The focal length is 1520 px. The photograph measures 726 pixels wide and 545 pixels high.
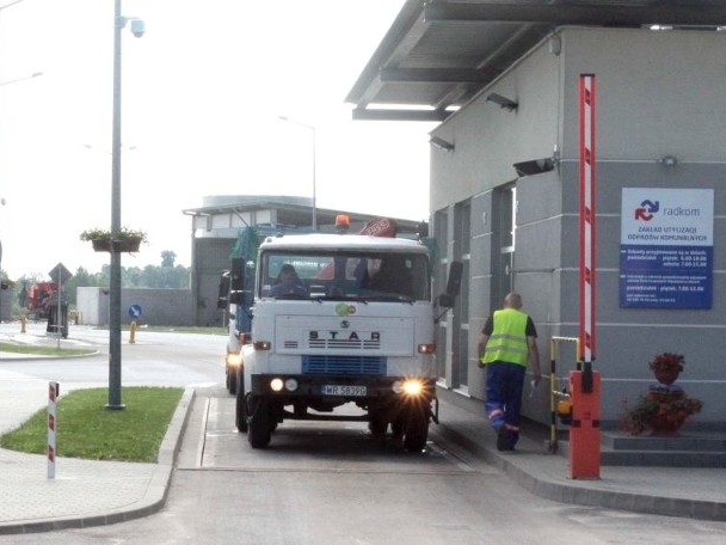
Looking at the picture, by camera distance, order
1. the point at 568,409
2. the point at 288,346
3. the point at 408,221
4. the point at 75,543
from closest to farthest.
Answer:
the point at 75,543
the point at 568,409
the point at 288,346
the point at 408,221

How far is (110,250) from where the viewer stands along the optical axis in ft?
69.0

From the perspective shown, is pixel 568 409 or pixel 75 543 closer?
pixel 75 543

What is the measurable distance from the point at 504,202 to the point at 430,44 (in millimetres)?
2594

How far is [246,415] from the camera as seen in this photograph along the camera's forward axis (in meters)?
19.1

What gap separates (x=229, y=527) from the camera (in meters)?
11.4

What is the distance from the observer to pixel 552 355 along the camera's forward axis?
54.2 feet

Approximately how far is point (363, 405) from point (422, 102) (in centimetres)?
1133

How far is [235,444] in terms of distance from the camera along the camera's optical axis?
1839 centimetres

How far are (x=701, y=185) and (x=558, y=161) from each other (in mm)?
1737

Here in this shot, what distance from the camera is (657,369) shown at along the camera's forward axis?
54.8 ft

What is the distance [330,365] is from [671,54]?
18.3ft

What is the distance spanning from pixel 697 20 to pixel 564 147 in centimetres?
226

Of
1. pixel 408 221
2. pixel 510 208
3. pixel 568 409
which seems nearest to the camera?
pixel 568 409

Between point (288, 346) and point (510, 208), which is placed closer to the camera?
point (288, 346)

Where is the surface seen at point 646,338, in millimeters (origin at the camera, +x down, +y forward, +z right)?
(797, 18240, 3411)

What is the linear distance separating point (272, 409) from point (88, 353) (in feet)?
97.6

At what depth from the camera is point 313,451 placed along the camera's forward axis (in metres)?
17.8

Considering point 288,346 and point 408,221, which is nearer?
point 288,346

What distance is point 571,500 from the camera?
13.5 metres

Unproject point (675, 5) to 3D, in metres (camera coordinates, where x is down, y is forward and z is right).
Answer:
(-3.25, 18.47, 3.80)

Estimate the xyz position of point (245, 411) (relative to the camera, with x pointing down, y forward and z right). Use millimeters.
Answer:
(1769, 19279, -1496)

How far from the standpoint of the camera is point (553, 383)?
1624cm
